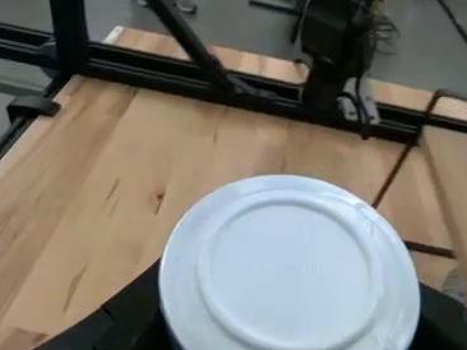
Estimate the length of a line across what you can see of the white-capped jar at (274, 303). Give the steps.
Physical span ≈ 4.5 cm
Edge pixels: (174, 336), (410, 259)
Apparent span = √((410 - 174)² + (336 - 259)²) = 248 px
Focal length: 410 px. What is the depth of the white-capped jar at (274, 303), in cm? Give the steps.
Depth = focal length · physical span / apparent span = 410 · 4.5 / 248 = 7.4 cm
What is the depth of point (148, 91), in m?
0.59
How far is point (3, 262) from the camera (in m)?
0.36
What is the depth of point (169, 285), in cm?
7.4
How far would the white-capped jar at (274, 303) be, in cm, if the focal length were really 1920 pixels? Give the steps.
Depth = focal length · physical span / apparent span = 1920 · 4.5 / 248 = 34.8 cm
